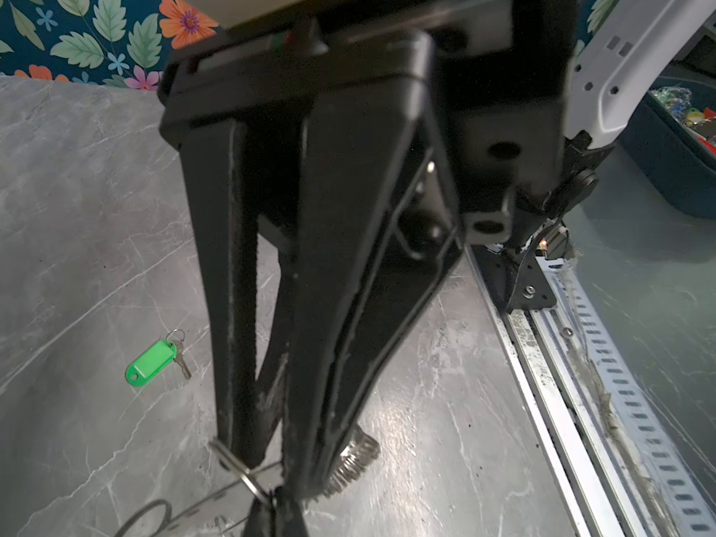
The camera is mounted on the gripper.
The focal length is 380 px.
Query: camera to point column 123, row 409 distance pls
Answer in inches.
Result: Looking through the camera, point column 123, row 409 is about 10.8 inches away.
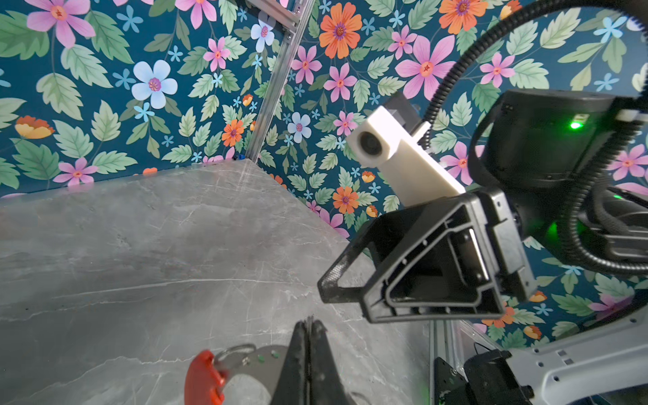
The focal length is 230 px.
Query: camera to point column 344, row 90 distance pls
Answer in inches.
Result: Looking through the camera, point column 344, row 90 is about 25.3 inches away.
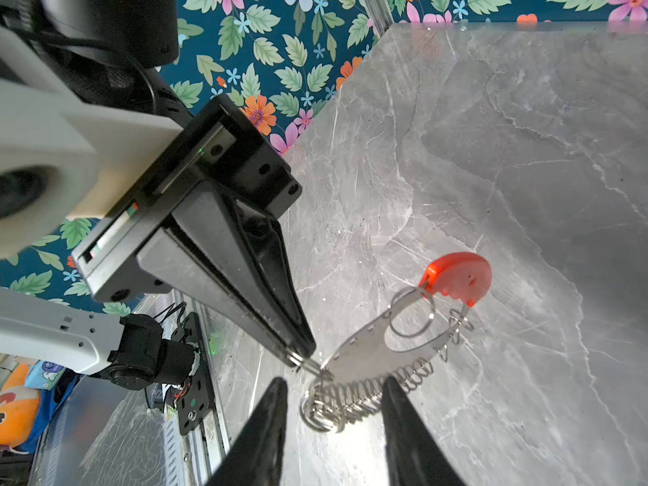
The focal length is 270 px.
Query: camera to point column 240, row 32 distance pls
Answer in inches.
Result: Looking through the camera, point column 240, row 32 is about 22.0 inches away.
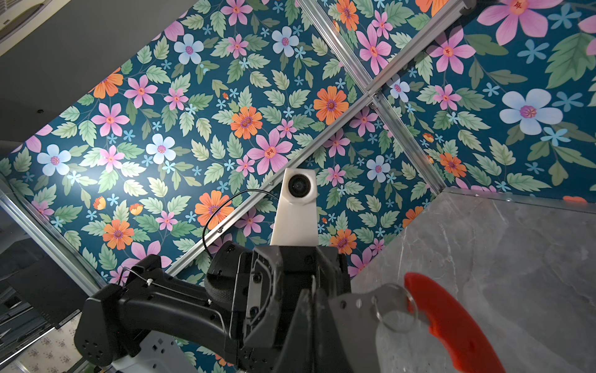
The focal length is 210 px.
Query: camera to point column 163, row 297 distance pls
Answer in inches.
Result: Looking through the camera, point column 163, row 297 is about 10.5 inches away.
